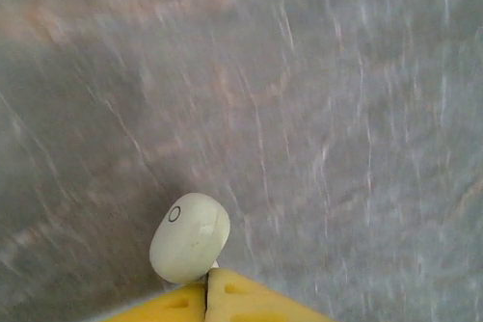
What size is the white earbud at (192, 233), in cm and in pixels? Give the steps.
Actual span ≈ 2.1 cm
Endpoints: (169, 280), (210, 197)
Span in pixels = √((210 − 169)² + (280 − 197)²) = 93 px
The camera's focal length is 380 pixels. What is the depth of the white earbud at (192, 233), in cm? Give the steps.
Distance from the camera = focal length × actual span ÷ span in pixels = 380 × 2.1 ÷ 93 = 8.6 cm
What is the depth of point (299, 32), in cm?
10.4
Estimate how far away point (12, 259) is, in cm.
9.0
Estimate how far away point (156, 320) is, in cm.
6.9
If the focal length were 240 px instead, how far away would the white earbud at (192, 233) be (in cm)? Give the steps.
Distance from the camera = focal length × actual span ÷ span in pixels = 240 × 2.1 ÷ 93 = 5.4 cm
